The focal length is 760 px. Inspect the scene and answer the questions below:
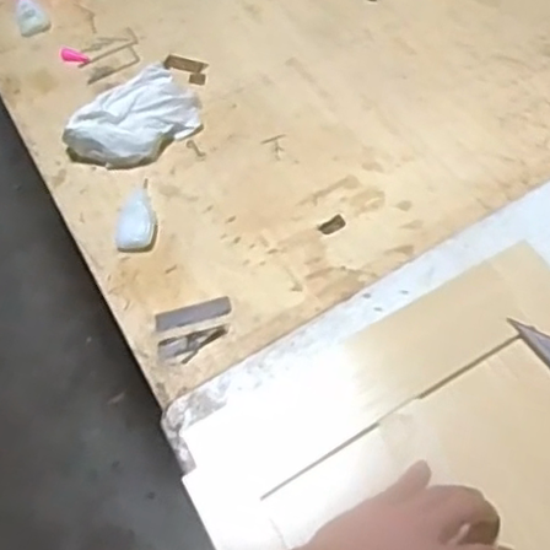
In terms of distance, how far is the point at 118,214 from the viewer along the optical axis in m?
0.885

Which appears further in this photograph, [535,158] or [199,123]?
[199,123]

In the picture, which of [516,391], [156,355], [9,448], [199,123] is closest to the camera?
[516,391]

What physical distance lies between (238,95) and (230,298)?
0.304 metres

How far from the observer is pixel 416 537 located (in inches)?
22.66

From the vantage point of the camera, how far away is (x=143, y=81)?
3.107 feet

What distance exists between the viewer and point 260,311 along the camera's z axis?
0.804m

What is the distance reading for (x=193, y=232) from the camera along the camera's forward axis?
0.862 m

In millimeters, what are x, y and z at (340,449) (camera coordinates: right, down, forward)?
(59, 154, 695)

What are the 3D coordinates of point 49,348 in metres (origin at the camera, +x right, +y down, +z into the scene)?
(-0.521, 0.165, 1.843)

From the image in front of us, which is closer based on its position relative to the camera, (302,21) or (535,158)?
(535,158)

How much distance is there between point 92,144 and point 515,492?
1.947 ft

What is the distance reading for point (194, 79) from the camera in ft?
3.215

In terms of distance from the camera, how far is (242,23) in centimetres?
104.7

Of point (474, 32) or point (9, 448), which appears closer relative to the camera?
point (474, 32)

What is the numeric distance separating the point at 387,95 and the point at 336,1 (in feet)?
0.651

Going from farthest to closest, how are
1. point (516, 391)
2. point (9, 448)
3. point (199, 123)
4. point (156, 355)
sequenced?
point (9, 448)
point (199, 123)
point (156, 355)
point (516, 391)

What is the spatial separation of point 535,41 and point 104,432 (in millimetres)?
1179

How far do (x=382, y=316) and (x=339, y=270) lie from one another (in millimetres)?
76

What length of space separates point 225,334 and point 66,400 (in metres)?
1.057

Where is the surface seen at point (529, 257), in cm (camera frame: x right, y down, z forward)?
(25.4, -1.7, 74.7)

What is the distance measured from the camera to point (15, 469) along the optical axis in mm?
1698

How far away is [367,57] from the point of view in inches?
38.49
